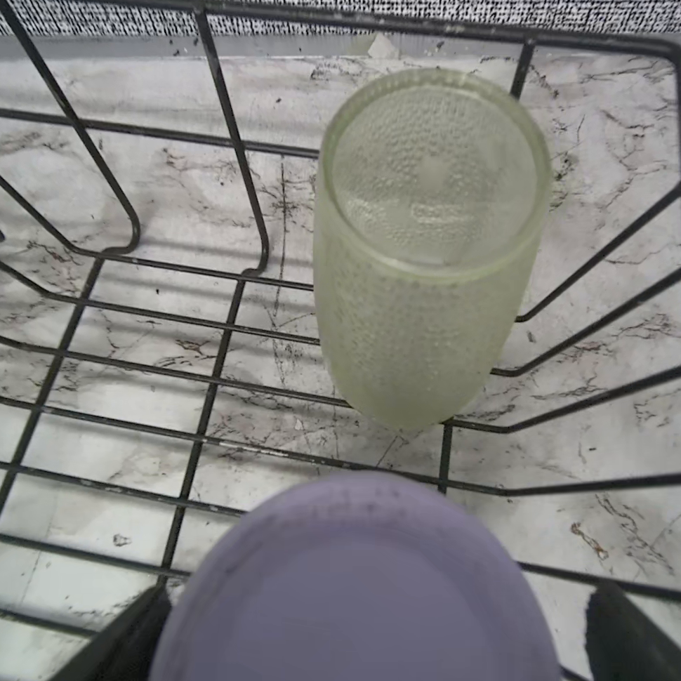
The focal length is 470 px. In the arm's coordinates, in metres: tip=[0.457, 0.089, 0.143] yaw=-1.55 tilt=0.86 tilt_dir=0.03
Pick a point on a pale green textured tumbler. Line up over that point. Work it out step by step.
Pale green textured tumbler: pixel (465, 236)
Where the gripper would land: (372, 616)
Offset right in the image ≈ 0.022 m
Offset up in the image ≈ 0.075 m
Image right, in the arm's axes = (cos(yaw), sin(yaw)) = (cos(-1.55), sin(-1.55)) = (0.021, -1.000)
Image up, in the arm's axes = (-sin(yaw), cos(yaw)) = (1.000, 0.021)
Move = offset right · image right + offset up · image up = 0.022 · (0.021, -1.000) + 0.075 · (1.000, 0.021) = (0.075, -0.020) m
New position = tip + move = (0.457, 0.089) + (0.075, -0.020) = (0.532, 0.069) m
Distance to move = √(0.075² + (-0.020)²) = 0.078 m
Lined up before the move (within 0.02 m)? 0.078 ≥ 0.02, so no
